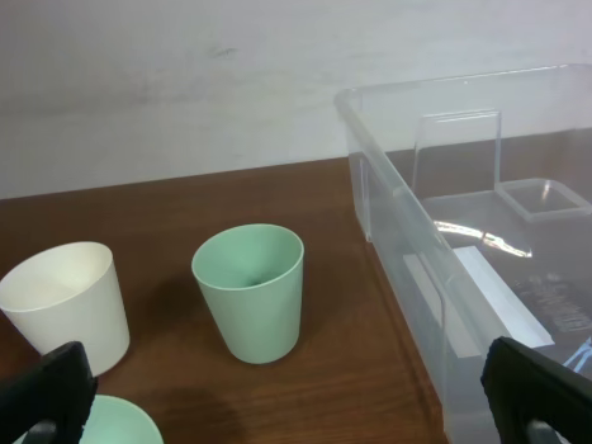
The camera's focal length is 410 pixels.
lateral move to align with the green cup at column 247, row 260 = Left 4 cm
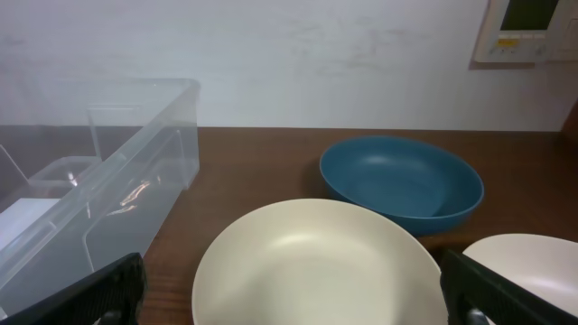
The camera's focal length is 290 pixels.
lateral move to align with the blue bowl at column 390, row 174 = Right 16 cm
